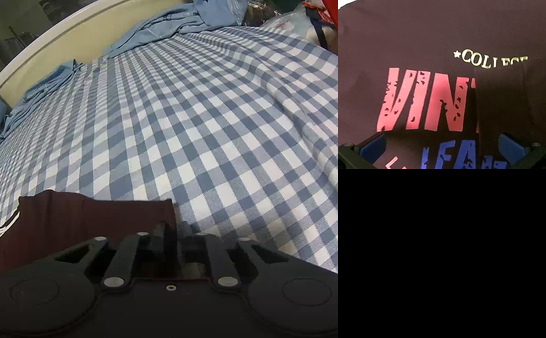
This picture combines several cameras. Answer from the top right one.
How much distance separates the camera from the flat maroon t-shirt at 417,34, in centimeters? 25.0 centimeters.
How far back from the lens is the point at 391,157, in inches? 7.9 inches.
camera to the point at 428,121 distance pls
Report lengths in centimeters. 20.7 centimeters.
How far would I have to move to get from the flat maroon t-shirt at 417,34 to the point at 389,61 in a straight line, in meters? 0.055 meters.
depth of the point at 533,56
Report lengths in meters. 0.204 meters.
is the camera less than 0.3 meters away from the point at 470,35 Yes.
